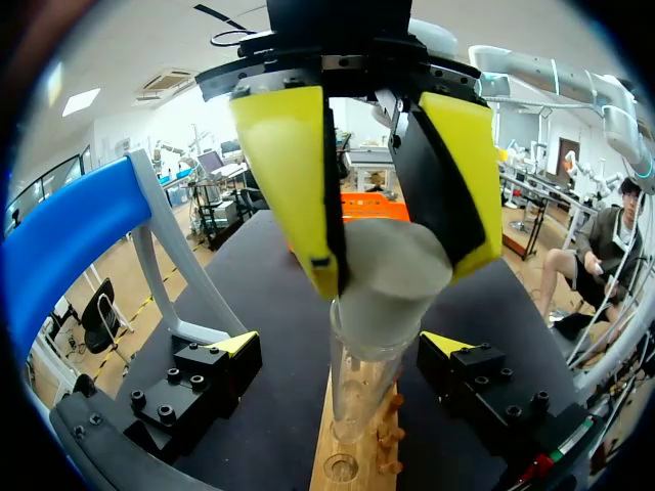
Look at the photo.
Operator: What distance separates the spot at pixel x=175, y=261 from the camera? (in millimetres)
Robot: Depth: 168 millimetres.
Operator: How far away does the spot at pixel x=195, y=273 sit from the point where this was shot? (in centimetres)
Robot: The depth is 18.3 centimetres.
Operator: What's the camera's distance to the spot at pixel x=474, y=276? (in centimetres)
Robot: 36.9 centimetres from the camera.
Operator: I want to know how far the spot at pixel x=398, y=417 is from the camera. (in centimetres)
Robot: Close to 18.0 centimetres.
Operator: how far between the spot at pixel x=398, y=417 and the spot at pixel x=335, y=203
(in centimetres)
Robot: About 23.3 centimetres apart.
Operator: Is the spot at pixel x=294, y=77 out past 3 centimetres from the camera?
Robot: Yes
